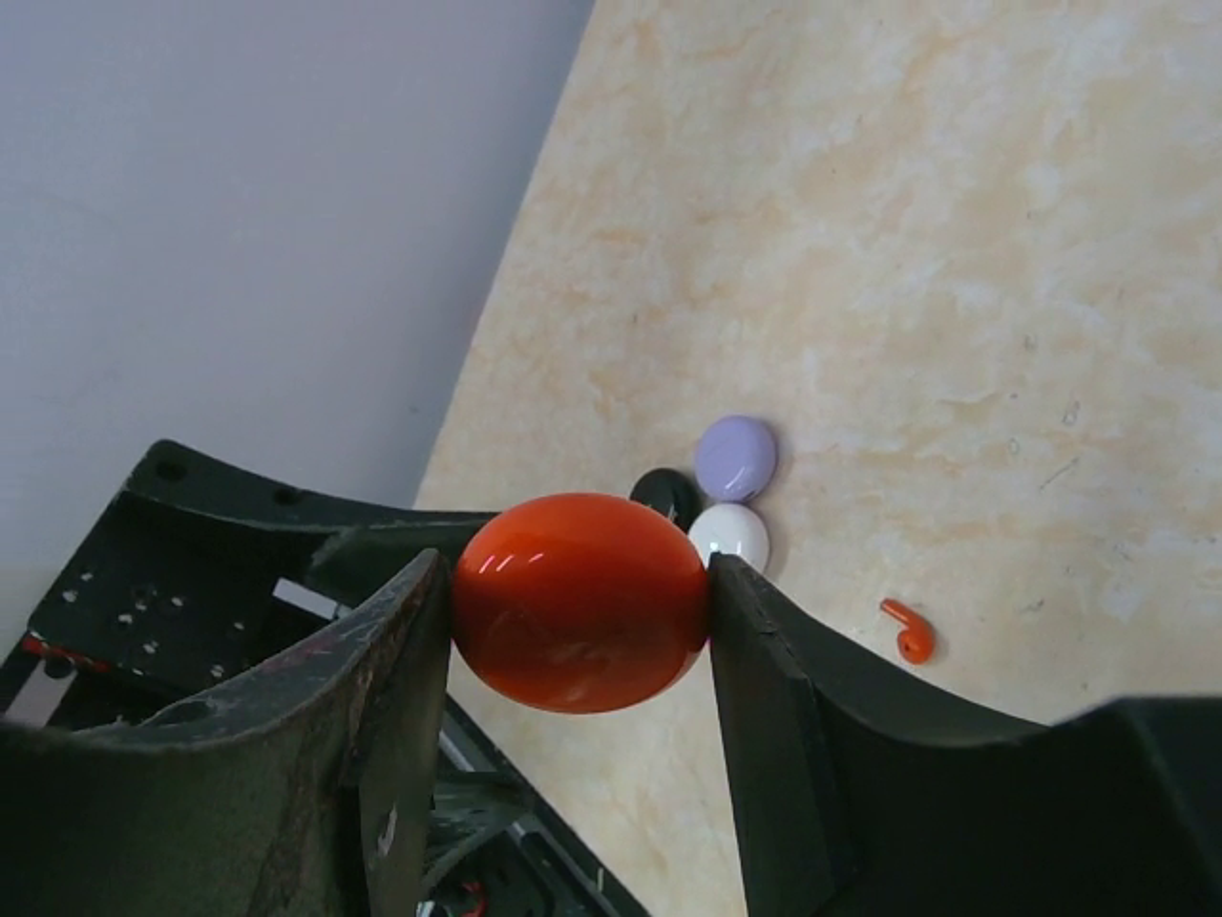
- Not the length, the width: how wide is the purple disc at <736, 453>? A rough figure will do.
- 2 inches
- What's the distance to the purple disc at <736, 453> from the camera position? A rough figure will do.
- 16 inches
